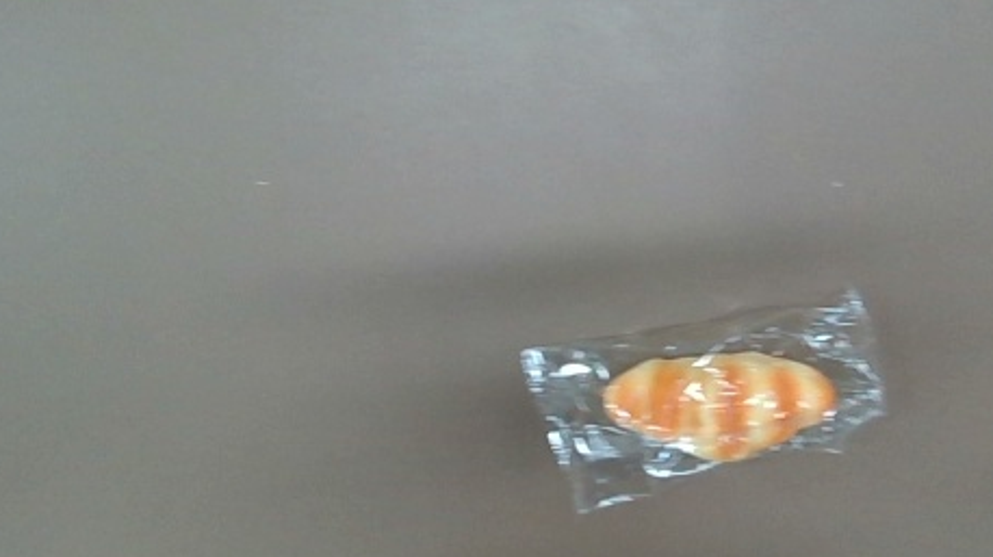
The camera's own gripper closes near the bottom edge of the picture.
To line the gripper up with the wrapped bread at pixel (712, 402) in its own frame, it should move 6.8 cm to the right and 6.5 cm down.
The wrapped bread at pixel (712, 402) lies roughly 31.5 cm from the fingertips.
